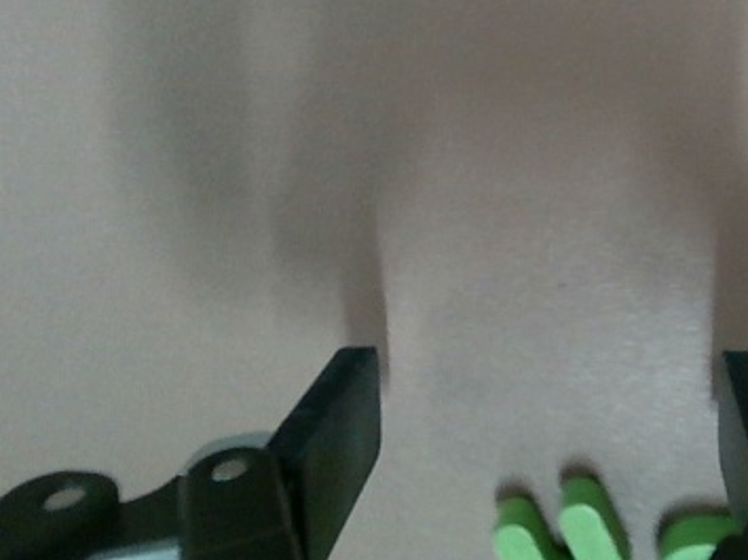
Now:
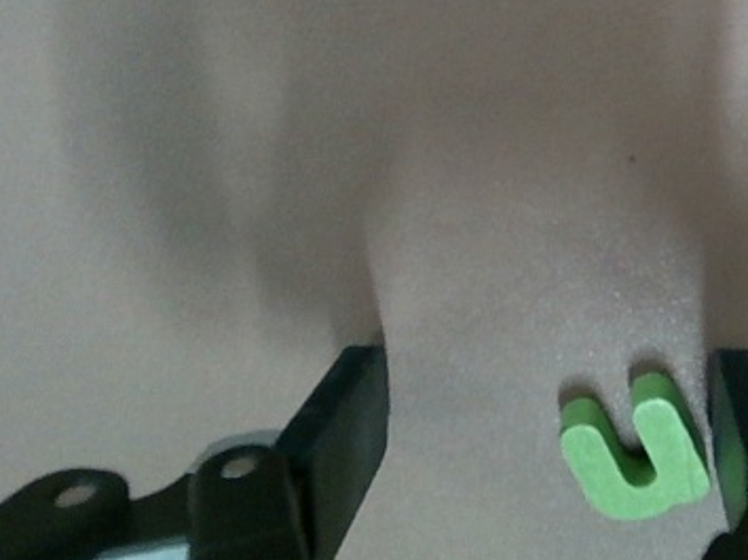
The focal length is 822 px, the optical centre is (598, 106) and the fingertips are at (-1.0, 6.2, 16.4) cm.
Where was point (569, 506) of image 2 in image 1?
out of view
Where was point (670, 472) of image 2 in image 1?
out of view
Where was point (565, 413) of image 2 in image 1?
[500, 510]
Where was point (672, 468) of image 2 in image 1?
out of view
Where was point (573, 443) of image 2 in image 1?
[505, 542]
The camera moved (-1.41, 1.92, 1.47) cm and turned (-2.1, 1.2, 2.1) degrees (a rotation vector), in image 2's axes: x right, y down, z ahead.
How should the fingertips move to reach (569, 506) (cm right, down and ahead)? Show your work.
Same point in image 1: out of view, so can't triangulate
Depth by eye ≈ 15.6 cm
Right of the camera = (x - centre x) * depth / focal length = (569 - 598) * 15.6 / 822 = -0.6 cm
Down from the camera = (y - centre y) * depth / focal length = (506 - 106) * 15.6 / 822 = 7.6 cm
From the fingertips = (right, down, depth) - fingertips = (-0.6, 7.6, 15.6) - (-1.0, 6.2, 16.4) = (0.4, 1.4, -0.8) cm
Between the fingers? maybe
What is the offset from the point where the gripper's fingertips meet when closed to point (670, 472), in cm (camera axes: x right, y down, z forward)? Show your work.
Same point in image 1: out of view, so can't triangulate
Depth by eye ≈ 14.7 cm
Right of the camera = (x - centre x) * depth / focal length = (670 - 598) * 14.7 / 822 = 1.3 cm
Down from the camera = (y - centre y) * depth / focal length = (472 - 106) * 14.7 / 822 = 6.5 cm
From the fingertips = (right, down, depth) - fingertips = (1.3, 6.5, 14.7) - (-1.0, 6.2, 16.4) = (2.3, 0.3, -1.7) cm
Between the fingers? maybe
